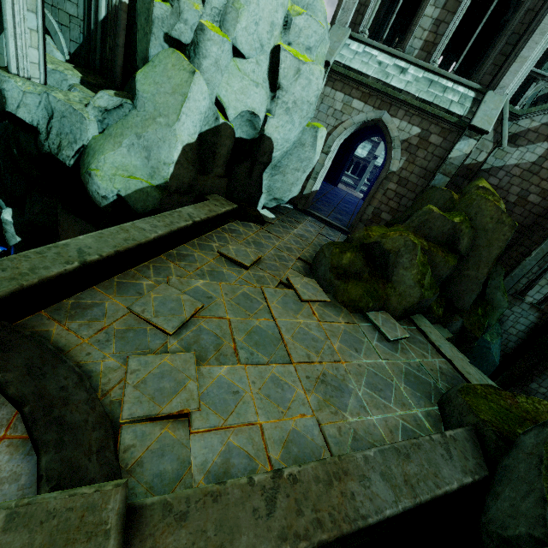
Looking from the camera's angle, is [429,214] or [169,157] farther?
[429,214]

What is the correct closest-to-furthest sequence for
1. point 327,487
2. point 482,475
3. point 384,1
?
point 327,487
point 482,475
point 384,1

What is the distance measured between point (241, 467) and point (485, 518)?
131 inches

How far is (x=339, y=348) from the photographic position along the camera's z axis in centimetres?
646

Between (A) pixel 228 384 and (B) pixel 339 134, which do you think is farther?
(B) pixel 339 134

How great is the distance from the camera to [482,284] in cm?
1087

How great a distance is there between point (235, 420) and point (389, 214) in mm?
12161

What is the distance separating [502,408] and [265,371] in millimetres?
4895

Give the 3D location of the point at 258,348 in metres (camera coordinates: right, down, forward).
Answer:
(-0.32, 1.50, 5.50)

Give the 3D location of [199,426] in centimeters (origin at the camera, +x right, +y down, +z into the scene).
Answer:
(-104, 215, 386)

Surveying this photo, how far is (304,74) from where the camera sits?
8.95 m

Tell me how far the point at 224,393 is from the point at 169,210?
606cm

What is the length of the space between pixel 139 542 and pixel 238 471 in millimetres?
1509

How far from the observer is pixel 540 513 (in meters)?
3.12

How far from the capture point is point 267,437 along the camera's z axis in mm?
4090

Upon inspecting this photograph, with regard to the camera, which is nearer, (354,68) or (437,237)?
(437,237)

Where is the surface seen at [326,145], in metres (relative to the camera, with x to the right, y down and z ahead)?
(2.50, -6.11, 12.98)

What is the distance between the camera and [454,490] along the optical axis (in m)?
3.89

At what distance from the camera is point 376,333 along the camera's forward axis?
754 centimetres

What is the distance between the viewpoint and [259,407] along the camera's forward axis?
4477mm

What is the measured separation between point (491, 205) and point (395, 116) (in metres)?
5.34

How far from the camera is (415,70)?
1127 cm

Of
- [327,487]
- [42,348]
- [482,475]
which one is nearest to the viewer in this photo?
[327,487]
